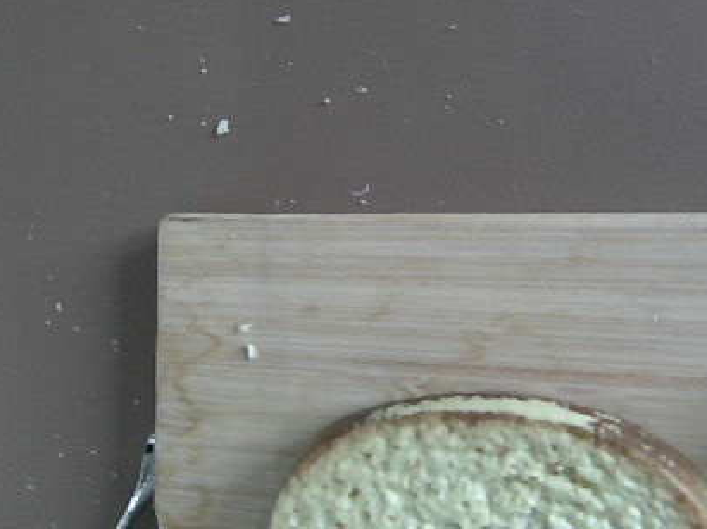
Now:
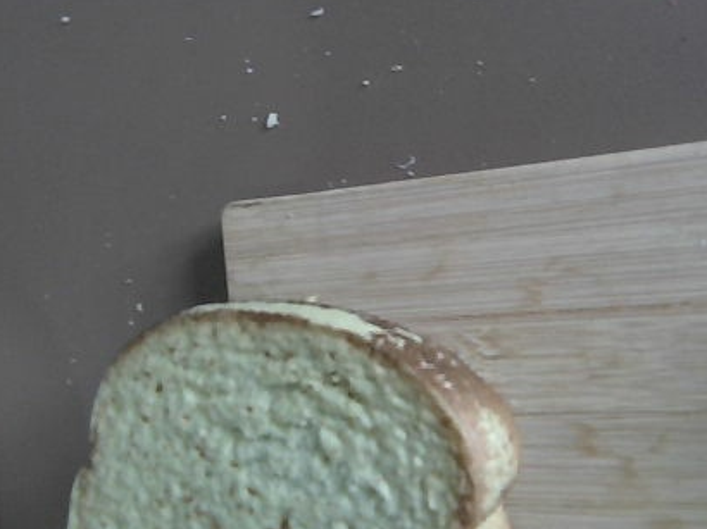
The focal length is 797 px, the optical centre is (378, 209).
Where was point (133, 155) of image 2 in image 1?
[68, 144]
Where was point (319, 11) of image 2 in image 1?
[286, 17]
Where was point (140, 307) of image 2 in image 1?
[59, 307]
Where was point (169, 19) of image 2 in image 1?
[121, 3]
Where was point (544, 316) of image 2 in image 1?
[486, 372]
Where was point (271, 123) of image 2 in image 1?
[221, 130]
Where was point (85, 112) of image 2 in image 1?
[19, 91]
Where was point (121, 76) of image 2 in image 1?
[62, 57]
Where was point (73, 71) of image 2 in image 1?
[10, 44]
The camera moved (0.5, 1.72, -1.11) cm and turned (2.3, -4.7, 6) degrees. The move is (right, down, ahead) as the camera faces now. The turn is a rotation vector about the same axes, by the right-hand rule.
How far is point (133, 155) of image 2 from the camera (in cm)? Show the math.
Same point in image 1: (68, 144)
Lens distortion: small
With the camera's turn undone = (68, 144) rotated by (-2.3, 4.7, -6) degrees = (138, 206)
Parallax in y = 206 − 155 = 51 px
Pixels from centre = 206 − 209 = -3 px
Depth = (focal length × move down − pixels from centre × move ahead) / parallax = (797 × 1.72 − (-3) × (-1.11)) / 51 = (1370.84 − 3.33) / 51 = 1367.51 / 51 = 26.8 cm
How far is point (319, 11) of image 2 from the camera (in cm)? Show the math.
Same point in image 1: (286, 17)
Lens distortion: small
With the camera's turn undone = (286, 17) rotated by (-2.3, 4.7, -6) degrees = (335, 59)
Parallax in y = 59 − 11 = 48 px
Pixels from centre = 59 − 209 = -150 px
Depth = (focal length × move down − pixels from centre × move ahead) / parallax = (797 × 1.72 − (-150) × (-1.11)) / 48 = (1370.84 − 166.5) / 48 = 1204.34 / 48 = 25.1 cm
